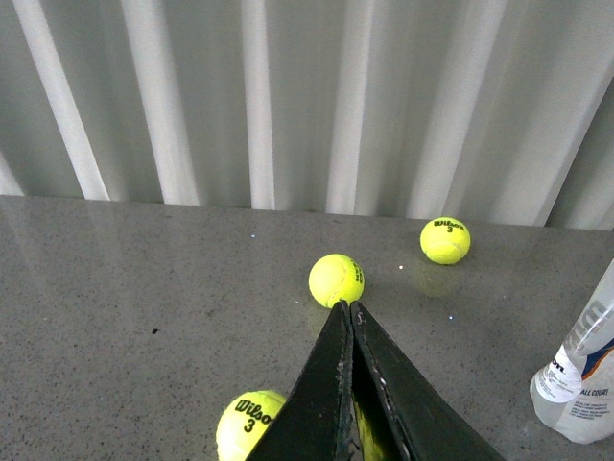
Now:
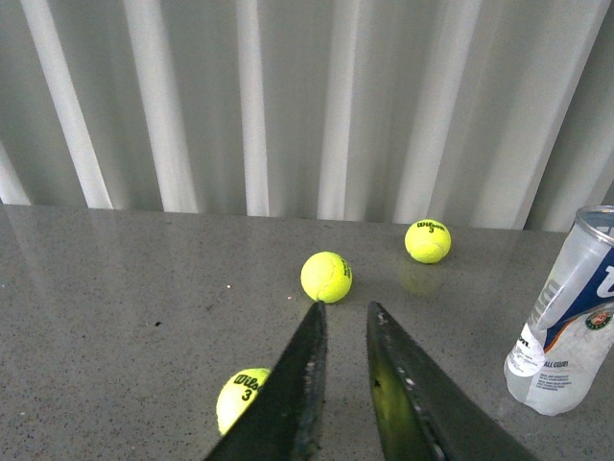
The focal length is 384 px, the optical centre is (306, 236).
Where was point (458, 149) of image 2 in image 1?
[479, 140]
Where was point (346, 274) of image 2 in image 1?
[358, 279]
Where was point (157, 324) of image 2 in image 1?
[155, 331]
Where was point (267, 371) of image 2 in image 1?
[272, 394]
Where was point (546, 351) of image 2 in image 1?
[584, 378]
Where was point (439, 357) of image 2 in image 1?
[459, 373]
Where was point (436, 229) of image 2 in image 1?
[454, 228]
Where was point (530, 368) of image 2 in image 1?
[563, 394]
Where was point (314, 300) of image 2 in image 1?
[323, 306]
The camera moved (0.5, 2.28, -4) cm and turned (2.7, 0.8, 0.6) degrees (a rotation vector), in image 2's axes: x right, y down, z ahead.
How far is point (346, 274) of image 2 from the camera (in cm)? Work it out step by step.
Same point in image 1: (358, 279)
Lens distortion: small
Corrected for the turn = (358, 279) rotated by (-2.7, -0.8, -0.6) degrees = (353, 297)
Parallax in y = 297 - 274 = 23 px
Pixels from centre = 297 - 236 = 61 px
Depth = (focal length * move down - pixels from centre * move ahead) / parallax = (384 * 2.28 - 61 * (-4)) / 23 = (875.52 - (-244)) / 23 = 1119.52 / 23 = 48.7 cm
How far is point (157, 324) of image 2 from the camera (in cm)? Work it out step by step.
Same point in image 1: (155, 331)
Lens distortion: small
Corrected for the turn = (155, 331) rotated by (-2.7, -0.8, -0.6) degrees = (148, 353)
Parallax in y = 353 - 324 = 29 px
Pixels from centre = 353 - 236 = 117 px
Depth = (focal length * move down - pixels from centre * move ahead) / parallax = (384 * 2.28 - 117 * (-4)) / 29 = (875.52 - (-468)) / 29 = 1343.52 / 29 = 46.3 cm
